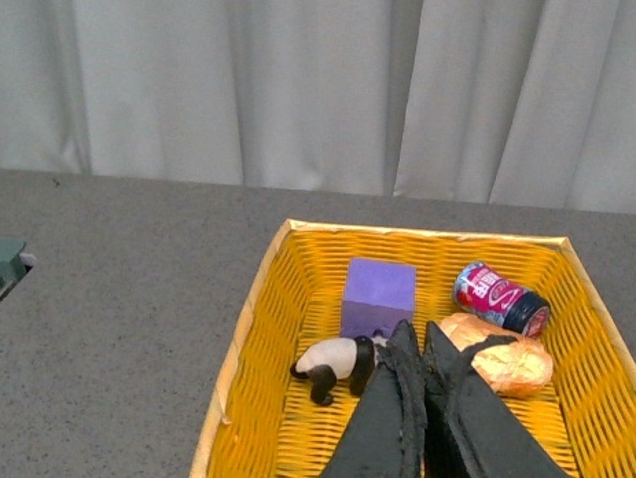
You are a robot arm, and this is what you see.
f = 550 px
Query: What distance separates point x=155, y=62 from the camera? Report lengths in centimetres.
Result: ~65.8cm
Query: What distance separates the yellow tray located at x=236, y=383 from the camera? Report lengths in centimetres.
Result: ~37.8cm
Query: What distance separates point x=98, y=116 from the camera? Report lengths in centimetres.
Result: ~71.1cm
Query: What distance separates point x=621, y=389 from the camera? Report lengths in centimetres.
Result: ~37.6cm
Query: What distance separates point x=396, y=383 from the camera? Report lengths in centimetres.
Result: ~7.9cm
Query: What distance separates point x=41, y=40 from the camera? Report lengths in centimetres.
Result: ~67.5cm
